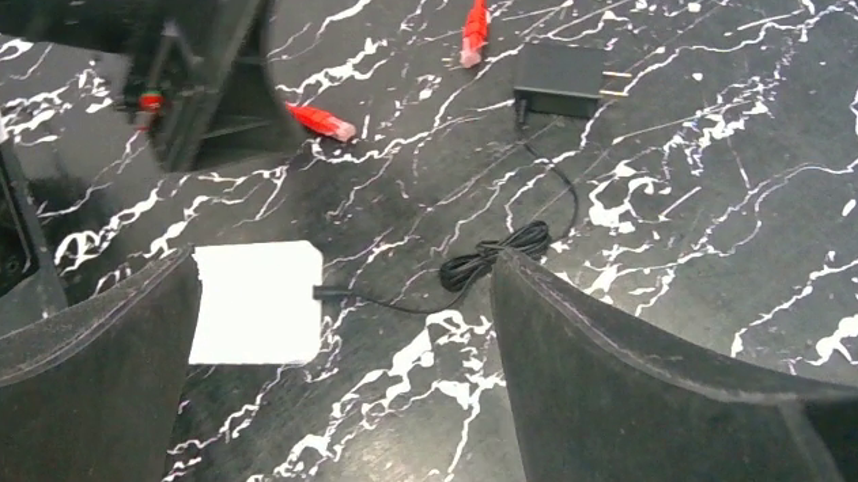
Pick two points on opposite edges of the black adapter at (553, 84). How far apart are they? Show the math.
Real size ≈ 4.9 cm
Edge pixels: (514, 84), (603, 84)
Apparent size = 603 - 514 = 89 px
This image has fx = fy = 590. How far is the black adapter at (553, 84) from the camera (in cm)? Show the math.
Depth = focal length · real size / apparent size = 590 · 4.9 / 89 = 32.5 cm
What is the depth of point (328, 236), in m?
0.375
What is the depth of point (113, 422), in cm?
9.3
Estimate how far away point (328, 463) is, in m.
0.327
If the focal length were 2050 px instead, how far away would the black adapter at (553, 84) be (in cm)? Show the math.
Depth = focal length · real size / apparent size = 2050 · 4.9 / 89 = 112.9 cm
